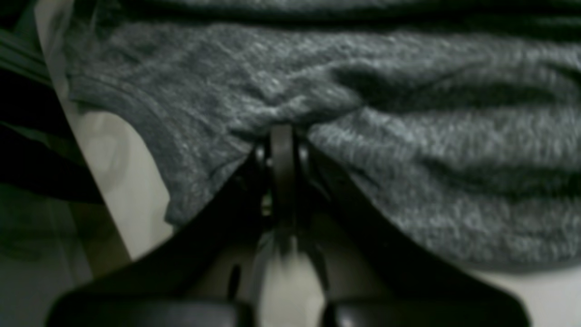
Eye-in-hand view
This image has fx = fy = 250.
Which one is deeper in the image, point (88, 234) or point (62, 27)?
Point (88, 234)
How far apart are point (72, 117) and the table @ (136, 218) in real space, point to point? Roughly is fine.
Approximately 15 cm
Looking at this photo, what's the depth of the table @ (136, 218)? Roughly is fine.
Approximately 19 cm
From where this photo was taken, how far away is point (138, 207)? Roughly is fine.
Approximately 20 cm
Compute the norm of the vector from point (102, 138) to point (88, 234). Roughly is fine.
Approximately 137 cm
closest to cam between point (91, 247) and point (72, 117)?
Point (72, 117)
